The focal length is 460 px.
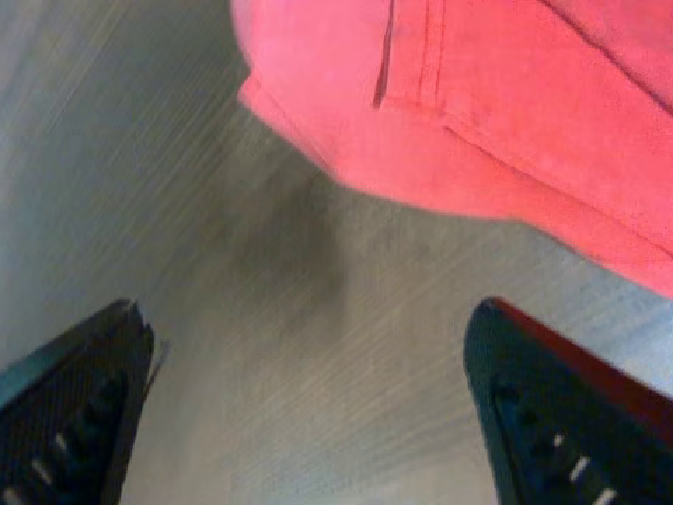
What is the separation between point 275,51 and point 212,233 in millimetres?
92

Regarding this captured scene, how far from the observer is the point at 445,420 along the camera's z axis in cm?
19.2

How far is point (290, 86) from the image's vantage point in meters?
0.206

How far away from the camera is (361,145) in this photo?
0.643ft

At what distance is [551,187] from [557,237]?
0.75 inches

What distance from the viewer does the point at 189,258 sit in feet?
0.756

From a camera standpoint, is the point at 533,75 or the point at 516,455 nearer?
the point at 516,455

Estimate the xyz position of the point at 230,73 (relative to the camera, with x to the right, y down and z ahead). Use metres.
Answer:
(-0.052, -0.087, 0.218)

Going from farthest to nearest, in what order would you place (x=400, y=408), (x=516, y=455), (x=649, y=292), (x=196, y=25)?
1. (x=196, y=25)
2. (x=400, y=408)
3. (x=649, y=292)
4. (x=516, y=455)

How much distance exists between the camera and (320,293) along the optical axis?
8.17 inches

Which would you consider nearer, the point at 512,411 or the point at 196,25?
the point at 512,411

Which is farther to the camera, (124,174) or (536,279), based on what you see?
(124,174)

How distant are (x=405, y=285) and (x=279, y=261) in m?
0.060

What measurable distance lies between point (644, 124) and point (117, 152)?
242 millimetres

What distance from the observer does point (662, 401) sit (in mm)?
64

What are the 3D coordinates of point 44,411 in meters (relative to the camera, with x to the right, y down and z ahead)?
(-0.043, 0.024, 0.065)

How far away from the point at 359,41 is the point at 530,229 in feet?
0.342

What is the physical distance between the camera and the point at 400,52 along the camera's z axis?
0.187m

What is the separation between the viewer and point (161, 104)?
0.762 ft

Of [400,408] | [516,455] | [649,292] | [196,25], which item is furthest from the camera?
[196,25]

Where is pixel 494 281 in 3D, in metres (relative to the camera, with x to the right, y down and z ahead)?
(0.062, 0.011, 0.183)

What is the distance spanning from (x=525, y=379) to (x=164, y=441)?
0.718ft

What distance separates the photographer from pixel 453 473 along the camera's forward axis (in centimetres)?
19.2
